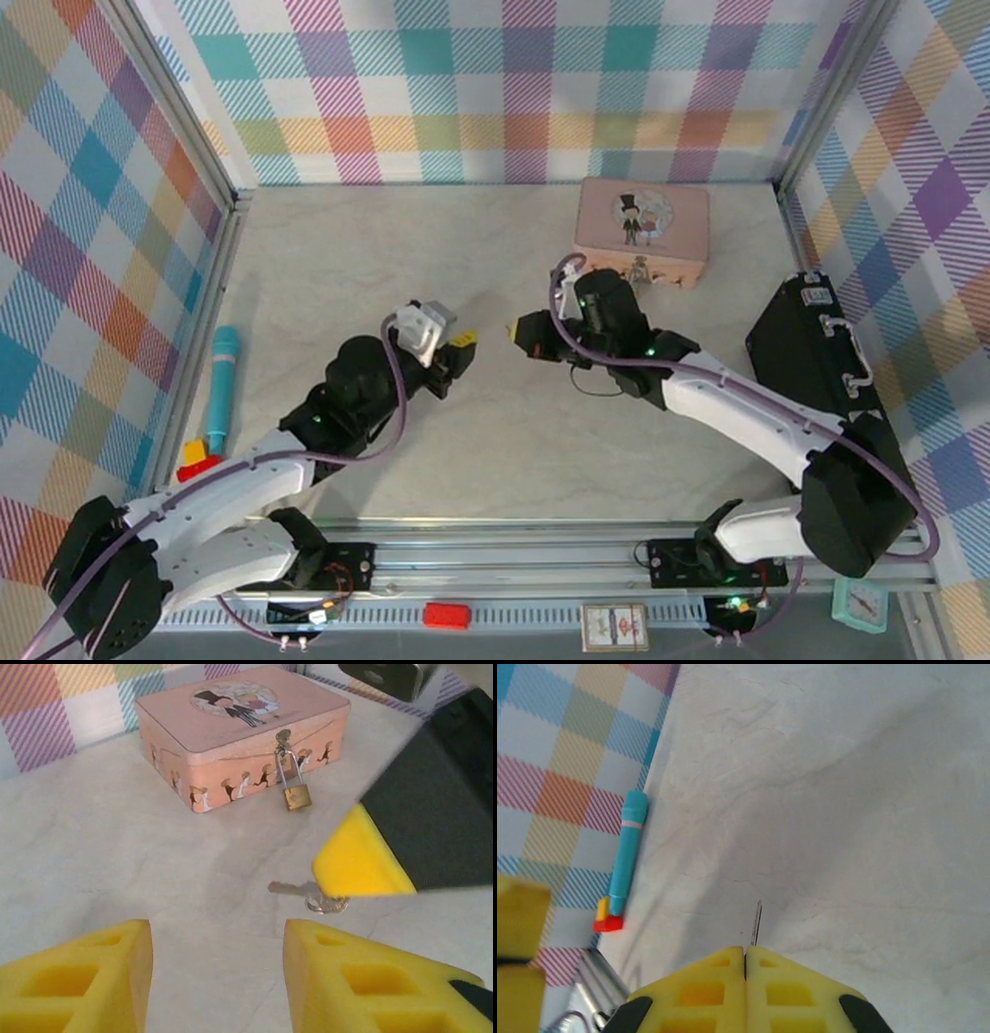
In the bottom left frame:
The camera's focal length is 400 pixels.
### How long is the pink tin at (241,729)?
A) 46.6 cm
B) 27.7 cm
B

